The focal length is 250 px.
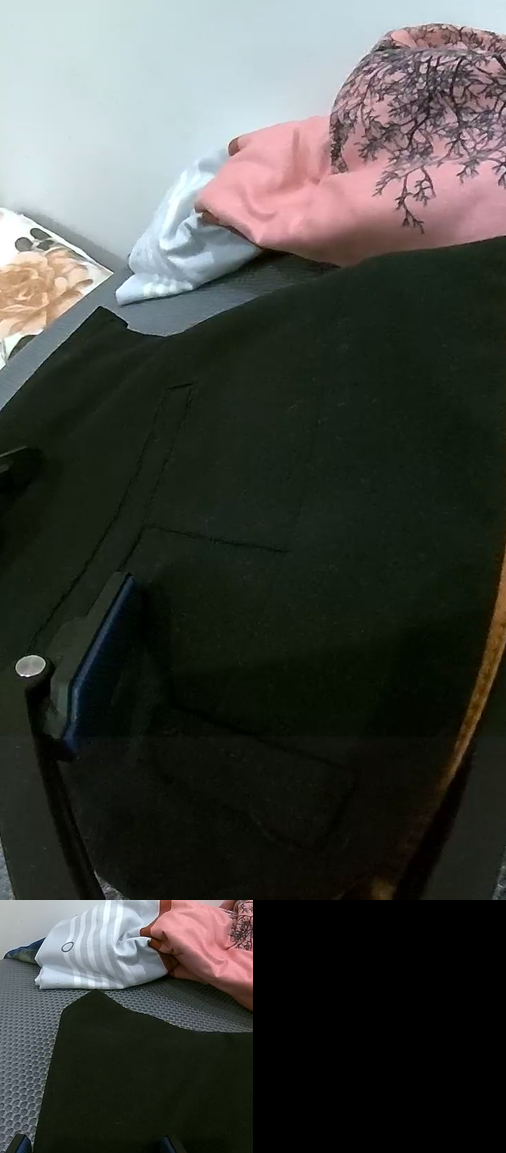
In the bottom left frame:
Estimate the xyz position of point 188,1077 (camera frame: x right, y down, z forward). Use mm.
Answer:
(37, 29, 142)

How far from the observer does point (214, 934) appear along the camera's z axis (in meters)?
0.256

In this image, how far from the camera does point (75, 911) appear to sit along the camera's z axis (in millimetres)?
360

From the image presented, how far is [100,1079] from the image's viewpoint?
132 millimetres

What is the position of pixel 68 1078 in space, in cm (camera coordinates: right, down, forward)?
(-3.2, 2.8, 13.0)

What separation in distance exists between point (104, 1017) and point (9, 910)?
323mm

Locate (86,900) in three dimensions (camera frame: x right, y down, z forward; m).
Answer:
(-0.054, -0.199, 0.349)

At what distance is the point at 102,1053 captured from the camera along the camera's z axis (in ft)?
0.474

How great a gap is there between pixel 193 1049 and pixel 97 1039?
0.063 meters

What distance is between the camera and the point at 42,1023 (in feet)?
0.675

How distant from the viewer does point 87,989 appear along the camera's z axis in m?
0.263

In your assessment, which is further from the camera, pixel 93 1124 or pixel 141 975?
pixel 141 975

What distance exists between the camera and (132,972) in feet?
0.850

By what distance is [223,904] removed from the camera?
1.011 feet

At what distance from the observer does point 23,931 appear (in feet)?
1.243

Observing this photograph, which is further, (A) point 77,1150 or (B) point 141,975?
(B) point 141,975

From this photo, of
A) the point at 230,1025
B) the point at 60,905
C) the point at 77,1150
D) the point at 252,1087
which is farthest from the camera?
the point at 60,905

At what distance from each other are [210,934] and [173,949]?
0.166ft

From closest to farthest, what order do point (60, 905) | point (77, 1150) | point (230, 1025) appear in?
1. point (77, 1150)
2. point (230, 1025)
3. point (60, 905)

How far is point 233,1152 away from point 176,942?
0.196 metres

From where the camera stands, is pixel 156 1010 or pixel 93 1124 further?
pixel 156 1010

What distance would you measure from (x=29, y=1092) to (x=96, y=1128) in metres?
0.061

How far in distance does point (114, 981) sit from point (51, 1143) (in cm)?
19.0
